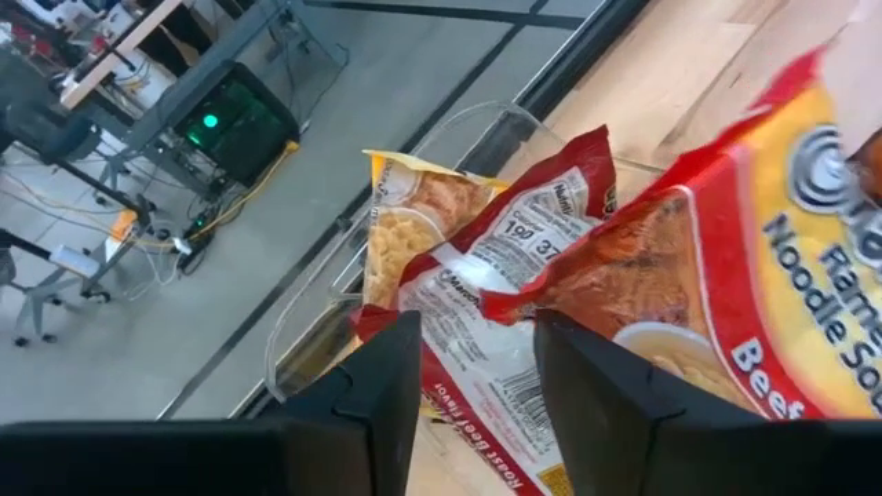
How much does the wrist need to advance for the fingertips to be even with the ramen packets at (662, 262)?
about 10 millimeters
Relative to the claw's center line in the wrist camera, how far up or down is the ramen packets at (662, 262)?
14 millimeters up
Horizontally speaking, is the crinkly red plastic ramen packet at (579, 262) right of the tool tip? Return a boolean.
true
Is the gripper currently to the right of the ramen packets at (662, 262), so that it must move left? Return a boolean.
false
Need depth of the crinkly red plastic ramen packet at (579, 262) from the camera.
about 116 millimeters
